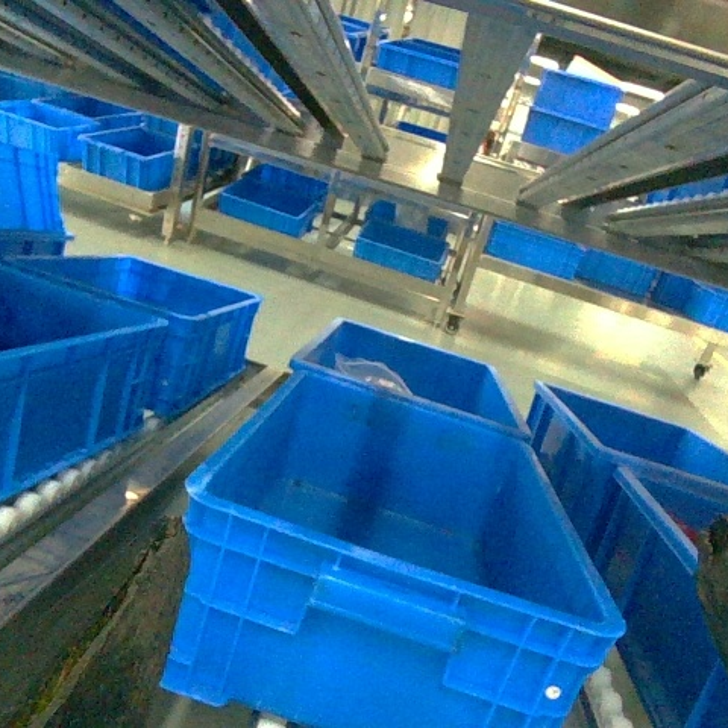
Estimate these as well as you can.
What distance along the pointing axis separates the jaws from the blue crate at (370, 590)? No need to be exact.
0.19 meters
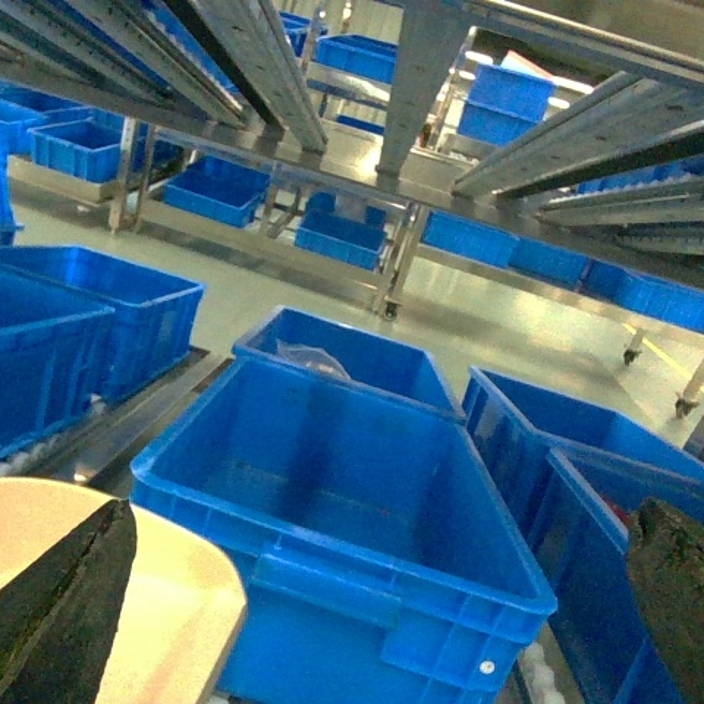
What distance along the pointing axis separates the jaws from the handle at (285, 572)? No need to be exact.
0.19 meters
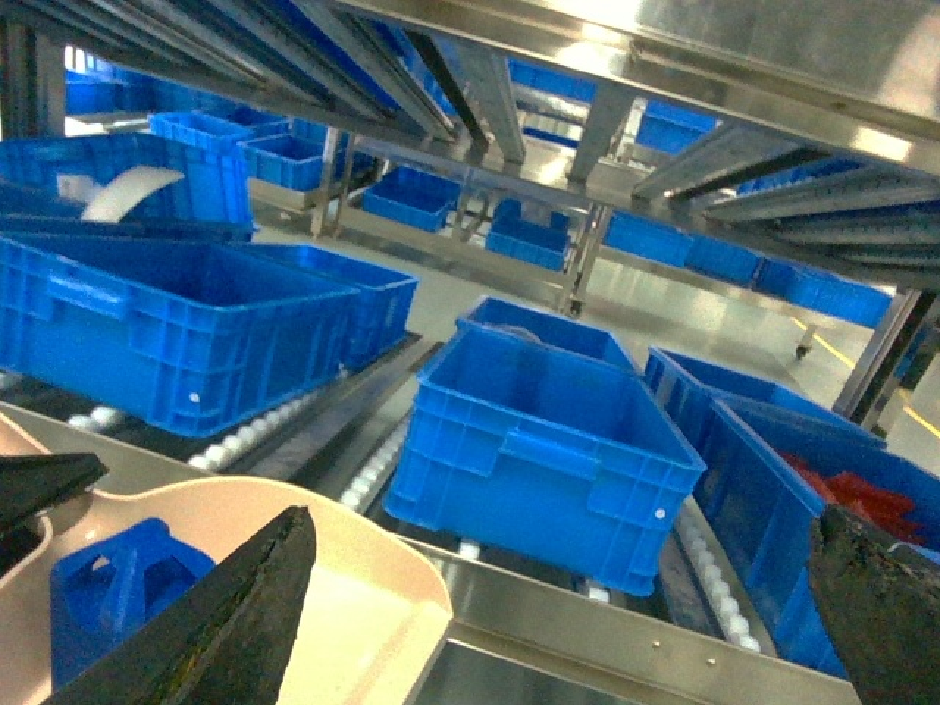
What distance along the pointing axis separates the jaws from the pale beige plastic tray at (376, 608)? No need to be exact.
0.13 meters
